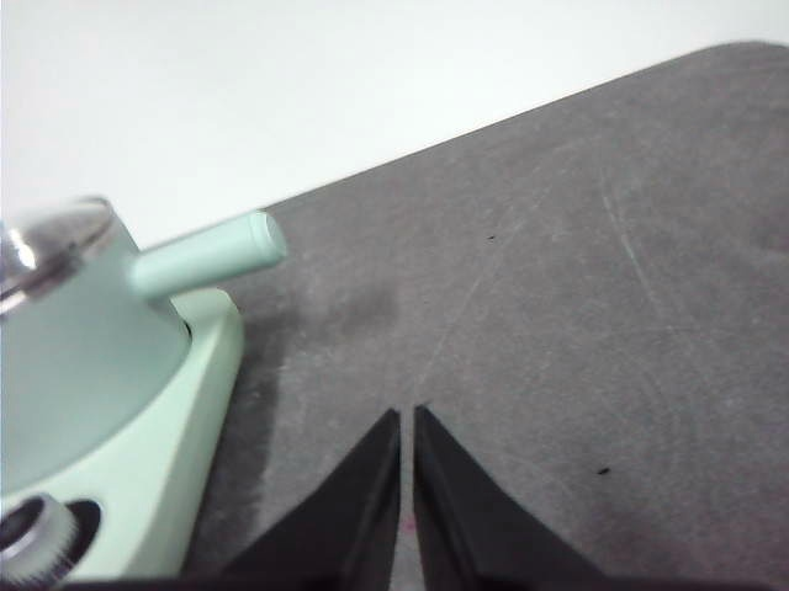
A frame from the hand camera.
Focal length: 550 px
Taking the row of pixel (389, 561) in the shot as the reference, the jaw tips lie above it.
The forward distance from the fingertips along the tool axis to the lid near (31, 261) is 6 inches.
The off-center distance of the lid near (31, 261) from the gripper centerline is 7 inches to the left.
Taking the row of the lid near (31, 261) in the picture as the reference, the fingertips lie below it.
